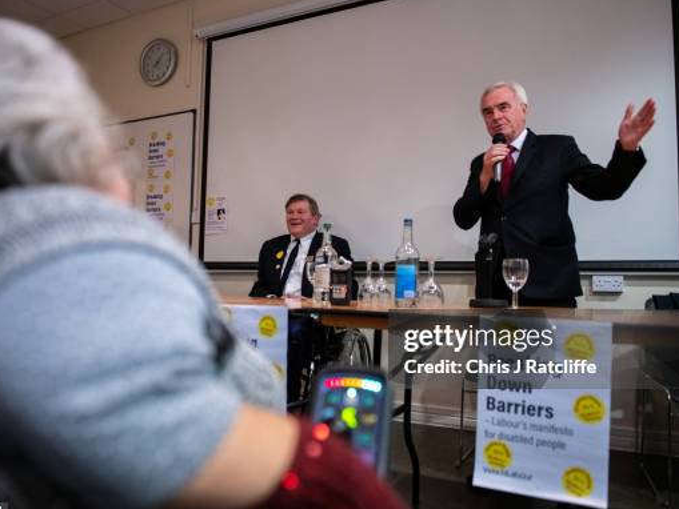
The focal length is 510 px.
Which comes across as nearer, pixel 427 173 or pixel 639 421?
pixel 639 421

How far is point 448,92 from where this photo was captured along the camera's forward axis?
2899 millimetres

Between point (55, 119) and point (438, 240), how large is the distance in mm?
2659

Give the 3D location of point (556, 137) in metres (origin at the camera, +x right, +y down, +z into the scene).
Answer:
(0.85, -0.46, 2.04)

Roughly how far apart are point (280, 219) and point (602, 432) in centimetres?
252

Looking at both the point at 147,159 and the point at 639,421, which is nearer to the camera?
the point at 639,421

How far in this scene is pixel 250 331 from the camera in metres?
1.55

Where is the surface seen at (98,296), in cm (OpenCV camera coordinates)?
(-14, 2, 28)

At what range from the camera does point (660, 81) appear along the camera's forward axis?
2451 millimetres

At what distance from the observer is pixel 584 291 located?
101 inches

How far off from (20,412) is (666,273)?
2735mm

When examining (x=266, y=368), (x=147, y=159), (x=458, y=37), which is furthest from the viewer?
(x=147, y=159)

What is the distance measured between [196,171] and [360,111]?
53.0 inches

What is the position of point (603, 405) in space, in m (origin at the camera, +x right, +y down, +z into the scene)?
(0.59, 0.34, 1.16)

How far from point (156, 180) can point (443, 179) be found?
223 centimetres

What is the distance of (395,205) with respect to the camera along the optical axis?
3001 mm

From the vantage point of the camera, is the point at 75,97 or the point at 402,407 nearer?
the point at 75,97

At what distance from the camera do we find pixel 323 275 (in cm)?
210

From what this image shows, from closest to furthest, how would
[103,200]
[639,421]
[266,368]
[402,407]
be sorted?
[103,200]
[266,368]
[402,407]
[639,421]

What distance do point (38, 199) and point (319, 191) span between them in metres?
2.96

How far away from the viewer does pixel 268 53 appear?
3.46 metres

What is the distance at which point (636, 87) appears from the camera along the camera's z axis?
8.17ft

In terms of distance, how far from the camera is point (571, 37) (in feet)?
8.65
